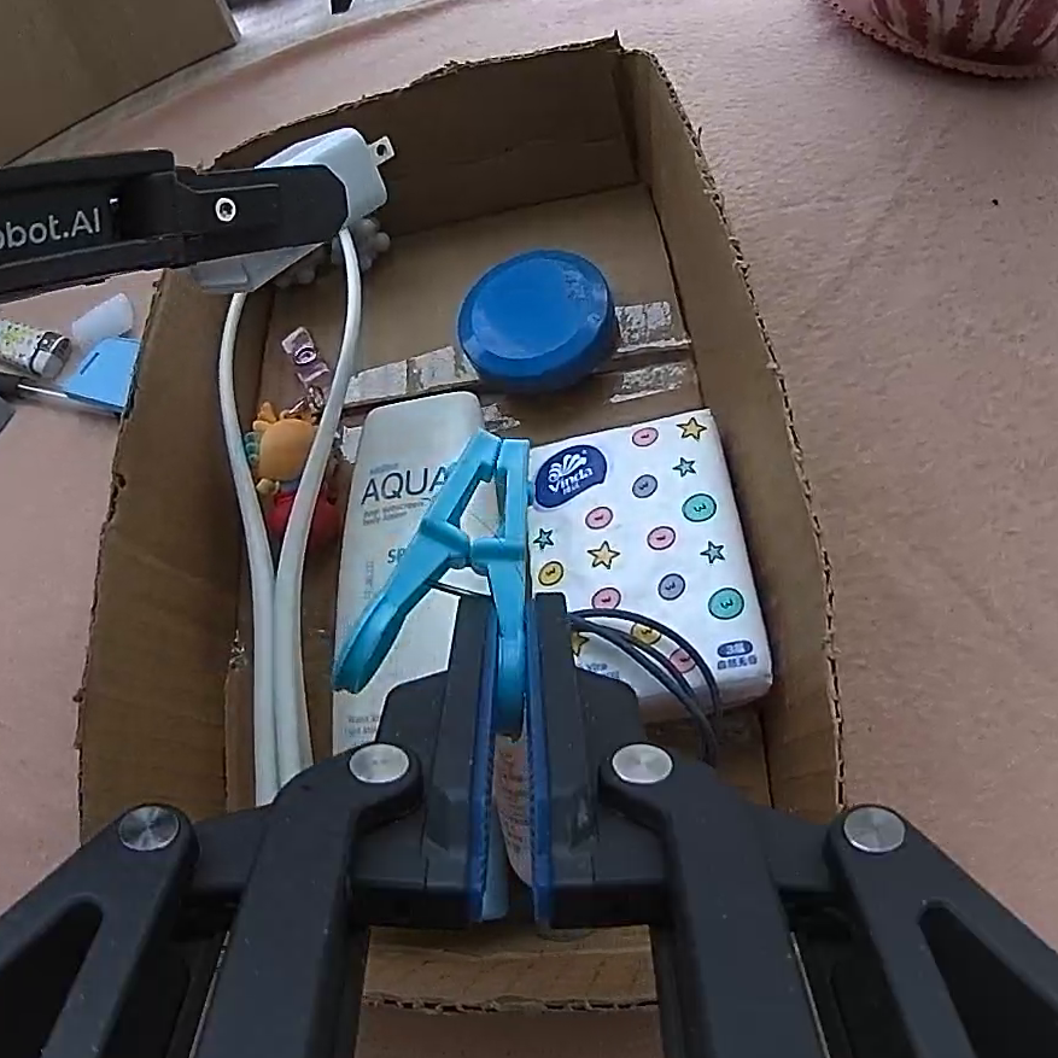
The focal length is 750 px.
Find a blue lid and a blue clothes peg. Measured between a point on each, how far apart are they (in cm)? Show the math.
Blue lid: pixel (537, 325), depth ≈ 22.8 cm
Blue clothes peg: pixel (440, 554), depth ≈ 12.2 cm
Gap in the image plane ≈ 5.6 cm
Depth gap = 22.8 - 12.2 = 10.6 cm
Total distance = √(gap in the image plane² + depth gap²) = √(5.6² + 10.6²) = 12.0 cm
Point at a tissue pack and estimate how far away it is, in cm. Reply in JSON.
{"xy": [652, 530], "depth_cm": 17.4}
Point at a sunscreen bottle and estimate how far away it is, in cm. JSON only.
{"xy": [398, 506], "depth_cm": 19.5}
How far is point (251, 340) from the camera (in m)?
0.263
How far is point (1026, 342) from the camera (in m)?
0.205
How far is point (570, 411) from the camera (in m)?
0.231
